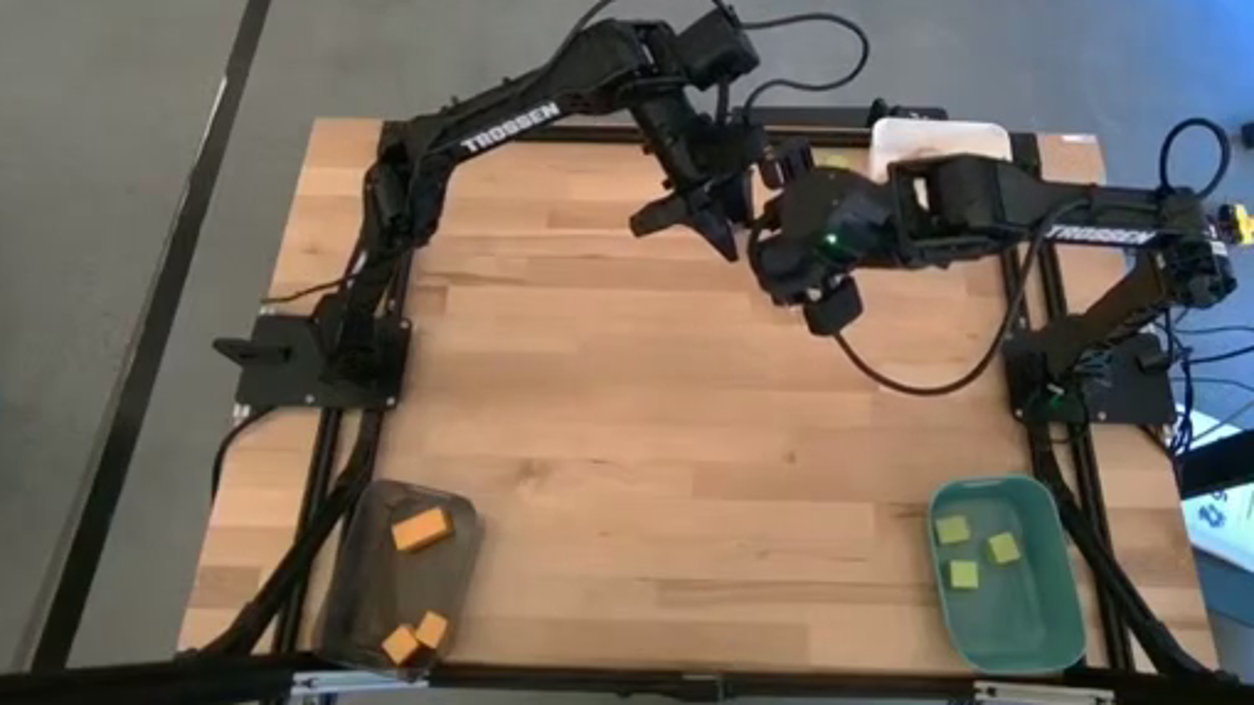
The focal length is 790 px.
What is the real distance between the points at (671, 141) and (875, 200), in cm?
24.1
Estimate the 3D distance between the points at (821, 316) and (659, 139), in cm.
23.0
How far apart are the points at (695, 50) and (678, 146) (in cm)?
9.1
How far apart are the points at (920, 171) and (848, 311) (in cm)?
17.4
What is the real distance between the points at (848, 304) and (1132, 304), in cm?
28.4
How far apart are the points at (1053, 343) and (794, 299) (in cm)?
42.5
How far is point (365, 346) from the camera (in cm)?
92.5
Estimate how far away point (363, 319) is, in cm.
89.7
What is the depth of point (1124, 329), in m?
0.82
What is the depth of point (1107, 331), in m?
0.83
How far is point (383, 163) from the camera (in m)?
0.76
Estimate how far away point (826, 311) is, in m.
0.73
